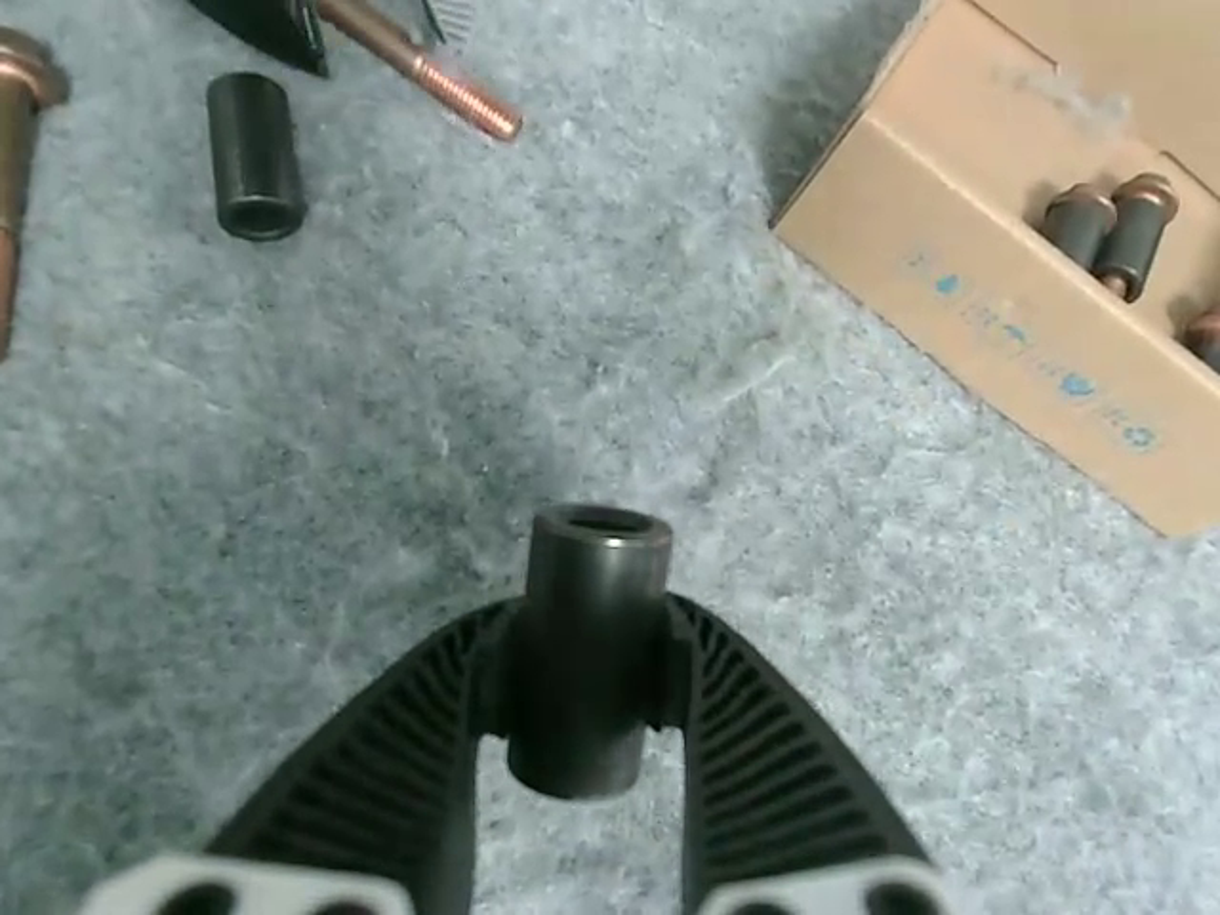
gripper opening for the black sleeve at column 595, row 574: 0.9 inches
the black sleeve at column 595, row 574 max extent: 1.6 inches
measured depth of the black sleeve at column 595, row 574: 4.4 inches
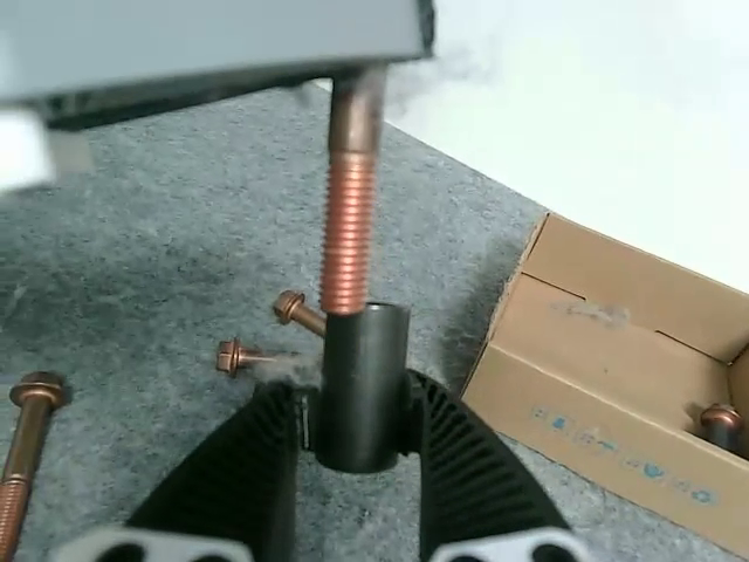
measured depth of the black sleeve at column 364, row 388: 4.2 inches
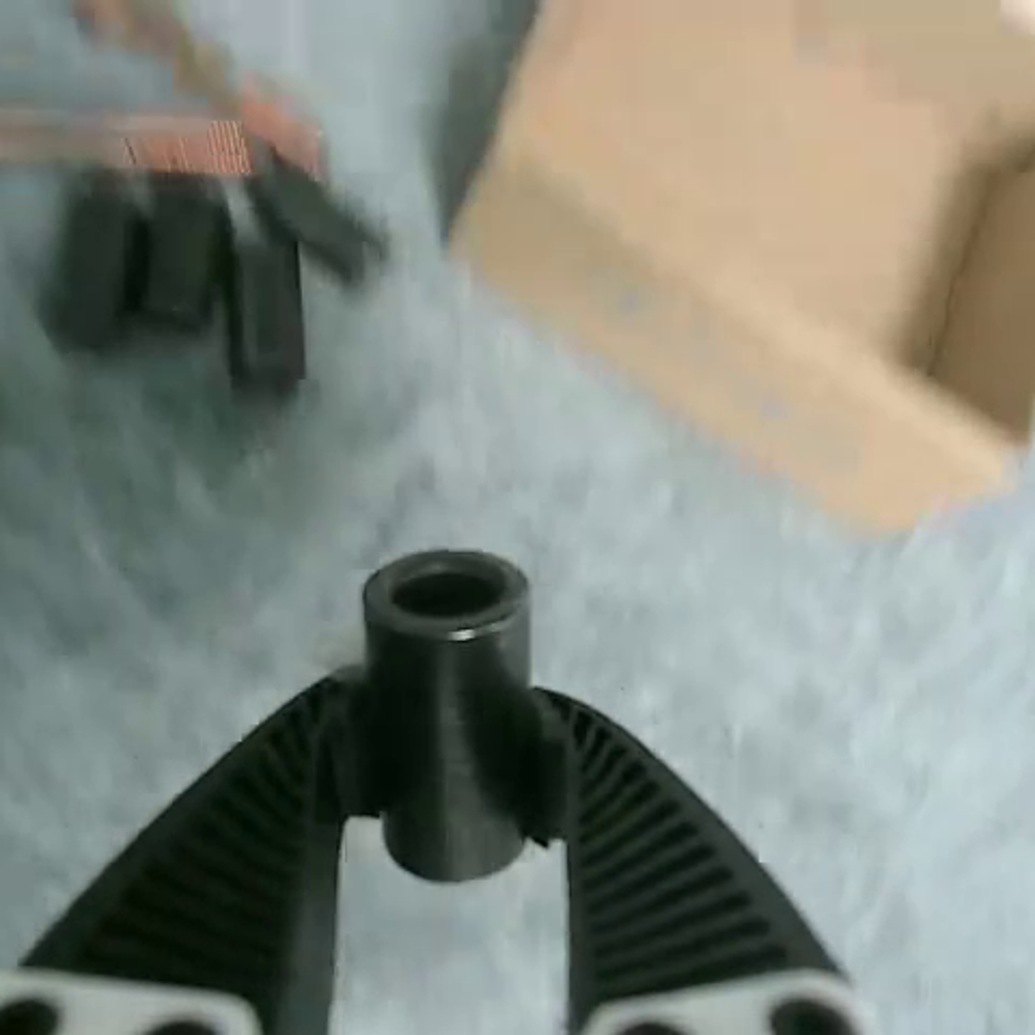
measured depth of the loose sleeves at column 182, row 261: 8.9 inches
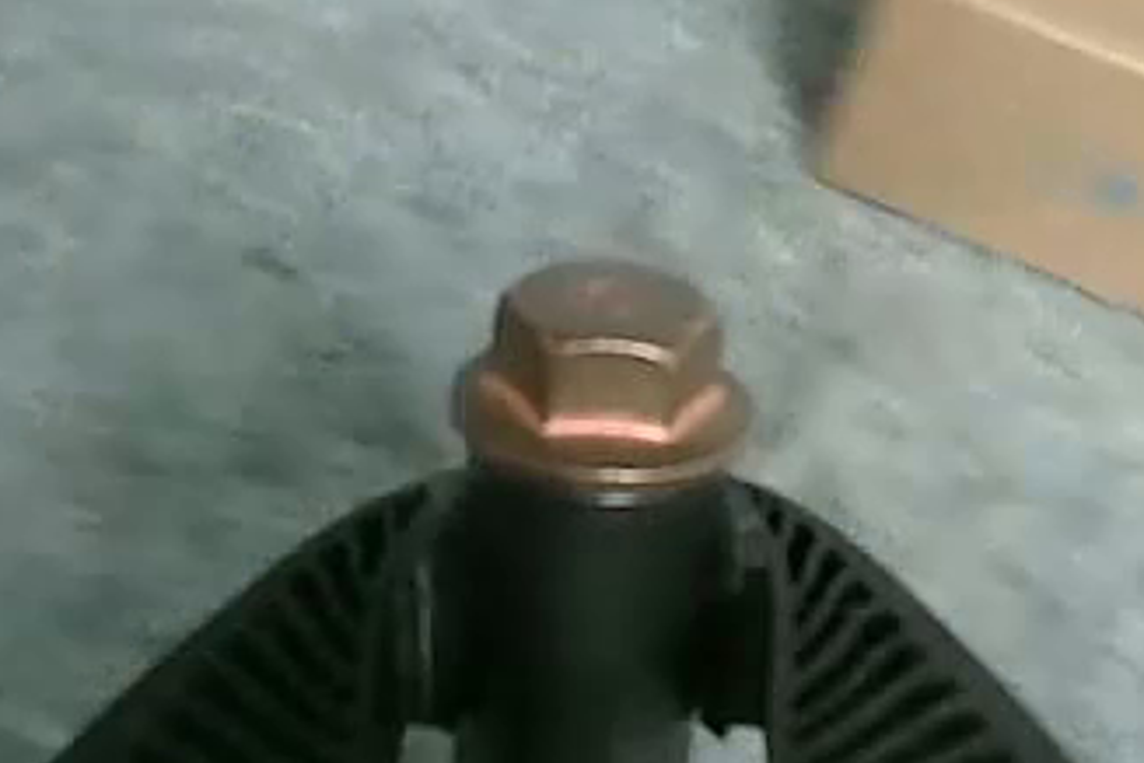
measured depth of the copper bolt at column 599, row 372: 4.2 inches
